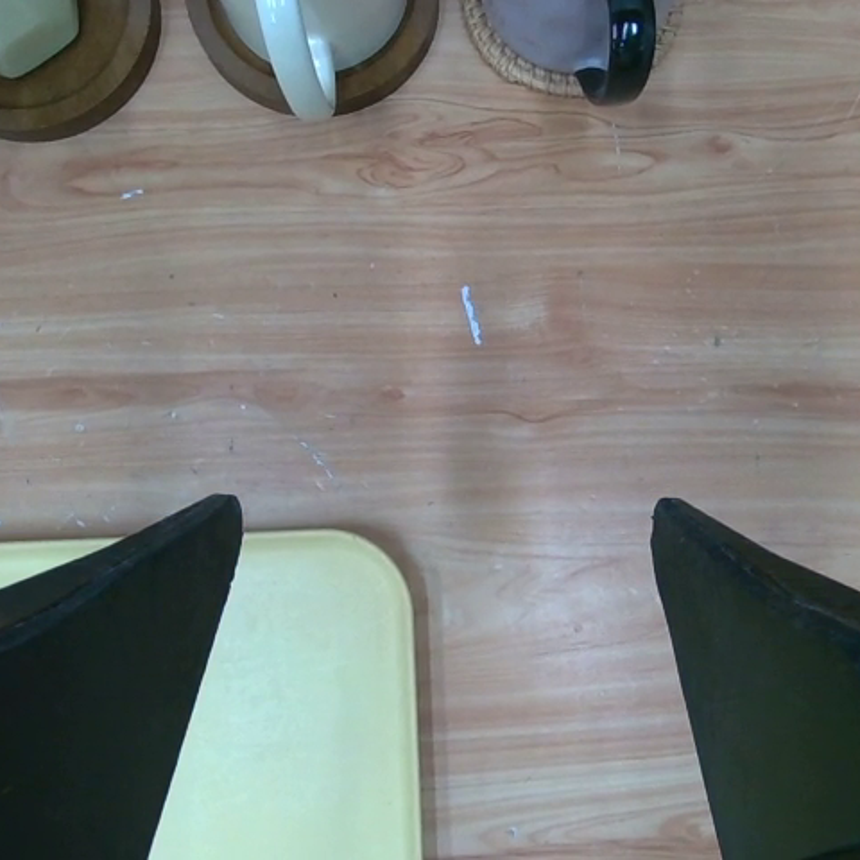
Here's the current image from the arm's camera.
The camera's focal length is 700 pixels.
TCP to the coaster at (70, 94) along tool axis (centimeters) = 21.4
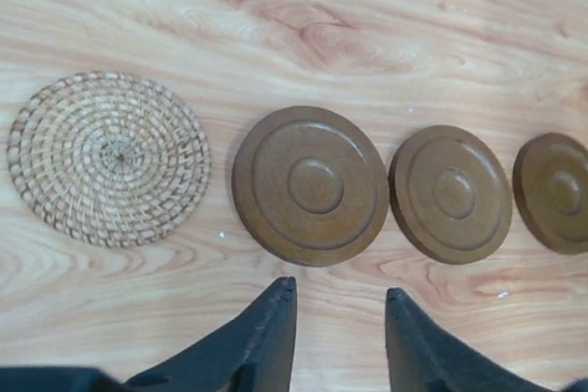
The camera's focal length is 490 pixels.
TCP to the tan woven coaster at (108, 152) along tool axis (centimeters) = 13.1
